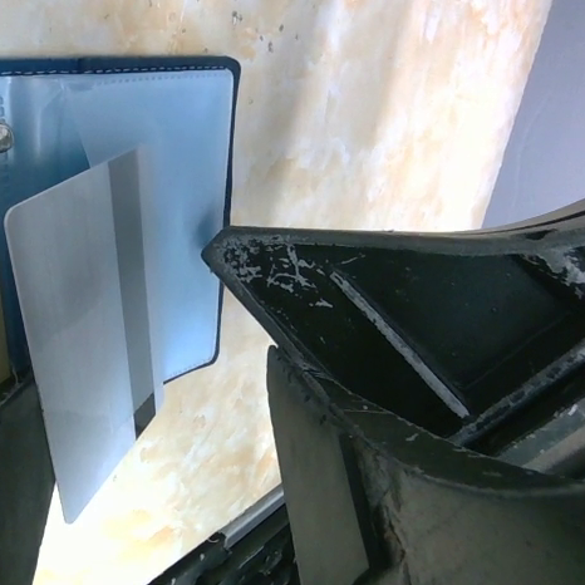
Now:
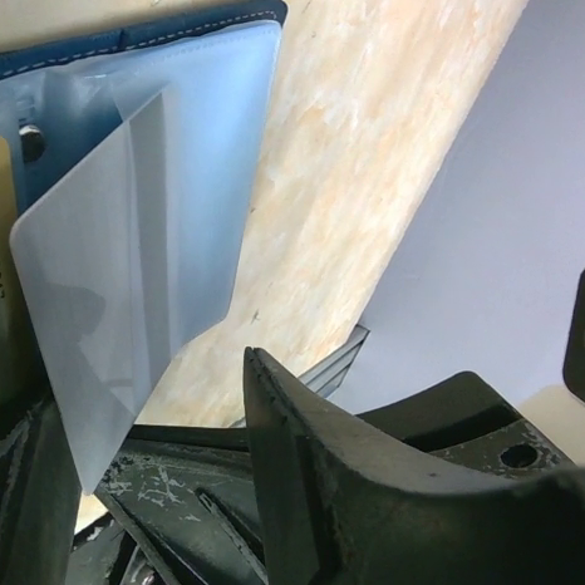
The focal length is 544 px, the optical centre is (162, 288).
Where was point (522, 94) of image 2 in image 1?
[583, 66]
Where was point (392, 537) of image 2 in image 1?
on the gripper
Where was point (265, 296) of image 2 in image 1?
hidden
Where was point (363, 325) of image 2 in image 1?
hidden
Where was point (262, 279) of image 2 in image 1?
hidden
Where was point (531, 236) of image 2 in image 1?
out of view
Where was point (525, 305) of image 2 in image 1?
out of view
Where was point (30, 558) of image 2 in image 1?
on the gripper
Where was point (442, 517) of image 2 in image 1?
on the gripper
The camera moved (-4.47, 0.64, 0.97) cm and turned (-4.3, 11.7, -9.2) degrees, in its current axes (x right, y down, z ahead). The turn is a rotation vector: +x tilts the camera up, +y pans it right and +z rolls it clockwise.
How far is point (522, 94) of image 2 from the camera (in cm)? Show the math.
Match in image 1: (583, 66)
Lens distortion: too large to triangulate
Estimated depth ≈ 47.3 cm
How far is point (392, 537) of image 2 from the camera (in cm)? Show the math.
Match in image 1: it moves with the camera, so can't triangulate
Estimated depth ≈ 5.2 cm
